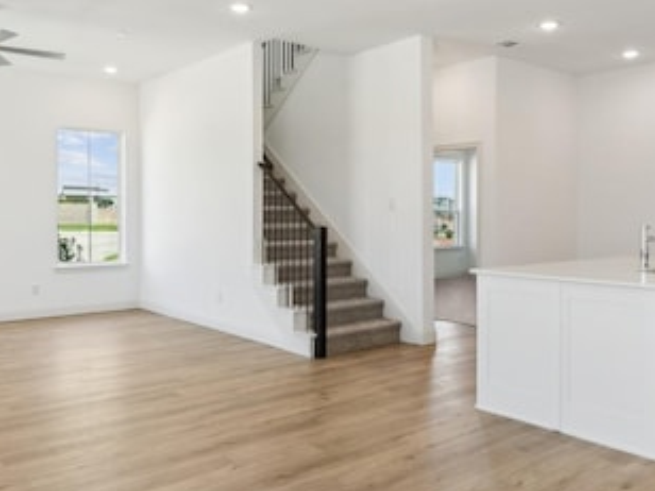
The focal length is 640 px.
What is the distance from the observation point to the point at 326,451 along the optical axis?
3.64 metres

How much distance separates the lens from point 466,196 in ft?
39.6

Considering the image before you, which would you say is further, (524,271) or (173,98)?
(173,98)

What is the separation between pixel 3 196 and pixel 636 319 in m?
7.11

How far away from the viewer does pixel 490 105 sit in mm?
7294

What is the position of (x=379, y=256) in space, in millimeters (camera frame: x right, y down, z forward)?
(552, 105, 6841)

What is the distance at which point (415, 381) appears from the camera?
5.08m

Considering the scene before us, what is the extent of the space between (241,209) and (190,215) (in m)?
1.25

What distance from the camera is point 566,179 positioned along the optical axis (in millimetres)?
8142

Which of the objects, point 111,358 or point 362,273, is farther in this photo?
point 362,273

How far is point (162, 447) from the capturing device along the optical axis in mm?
3698

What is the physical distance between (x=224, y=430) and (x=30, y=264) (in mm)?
5124

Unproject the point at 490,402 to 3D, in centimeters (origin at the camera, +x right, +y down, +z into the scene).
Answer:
(108, 104, 430)

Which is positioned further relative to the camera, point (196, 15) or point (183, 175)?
point (183, 175)

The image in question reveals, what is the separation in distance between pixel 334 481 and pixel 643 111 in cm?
628

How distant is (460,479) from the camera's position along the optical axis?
325 centimetres

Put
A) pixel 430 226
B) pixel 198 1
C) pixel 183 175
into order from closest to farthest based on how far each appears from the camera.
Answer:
pixel 198 1
pixel 430 226
pixel 183 175

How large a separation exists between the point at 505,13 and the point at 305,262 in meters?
3.18

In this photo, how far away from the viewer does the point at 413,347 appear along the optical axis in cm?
630

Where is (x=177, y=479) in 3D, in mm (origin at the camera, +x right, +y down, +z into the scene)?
(-757, 1176, 3269)

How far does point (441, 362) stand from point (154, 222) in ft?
14.8

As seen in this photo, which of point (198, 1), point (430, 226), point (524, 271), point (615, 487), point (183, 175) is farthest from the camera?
point (183, 175)

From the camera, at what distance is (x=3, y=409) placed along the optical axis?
174 inches
